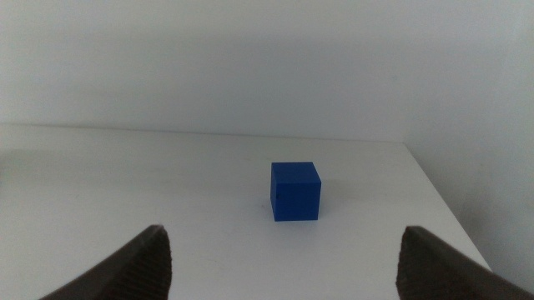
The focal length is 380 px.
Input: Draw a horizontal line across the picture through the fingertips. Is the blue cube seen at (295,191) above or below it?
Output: Above.
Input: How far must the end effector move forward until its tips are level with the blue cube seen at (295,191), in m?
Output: 0.273 meters.
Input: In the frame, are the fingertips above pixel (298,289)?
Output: Yes.
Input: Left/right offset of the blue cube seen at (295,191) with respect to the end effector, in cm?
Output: Right: 2.6 centimeters.
